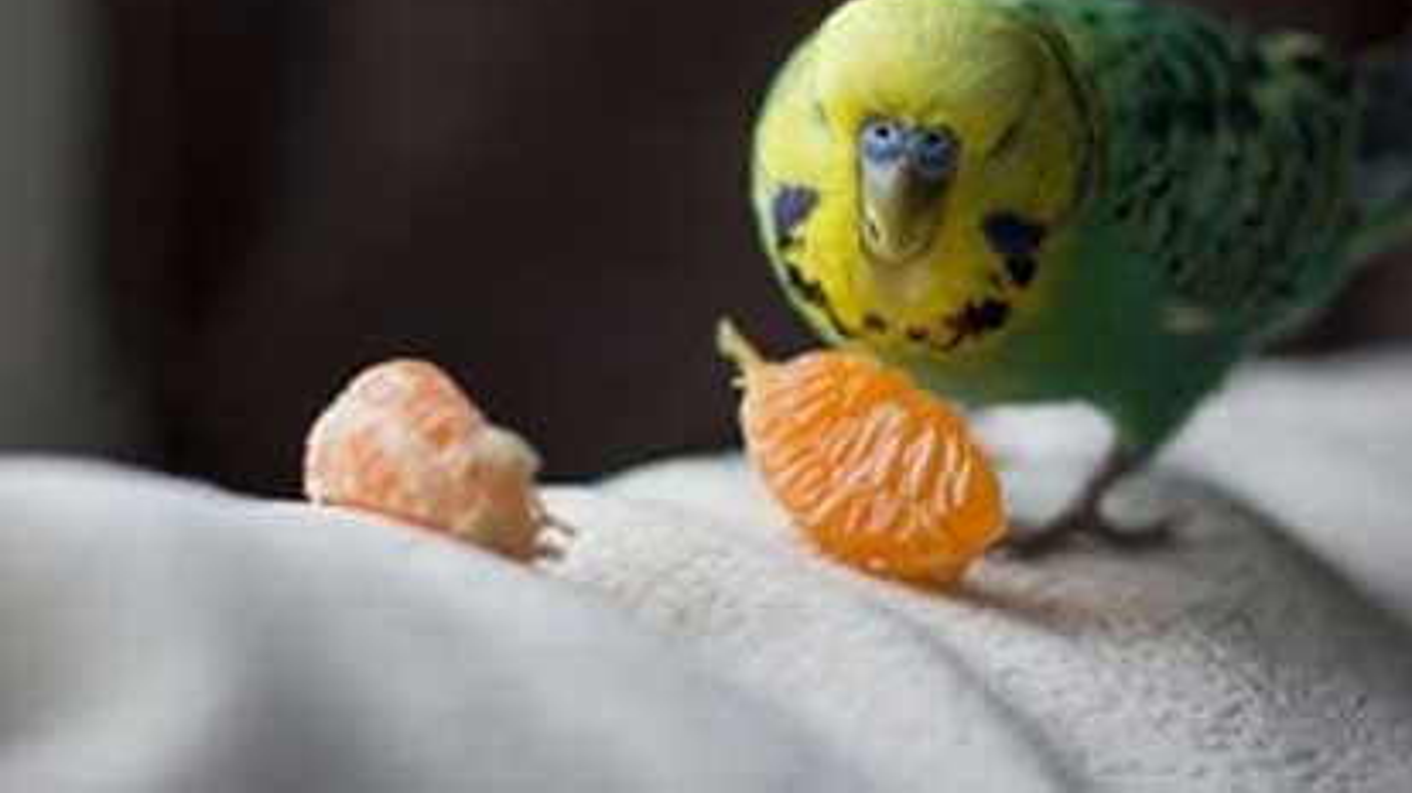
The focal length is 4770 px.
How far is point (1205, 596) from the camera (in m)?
0.448
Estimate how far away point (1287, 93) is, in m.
0.505
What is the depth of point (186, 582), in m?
0.356
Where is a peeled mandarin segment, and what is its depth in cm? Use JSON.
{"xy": [870, 463], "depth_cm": 42.6}
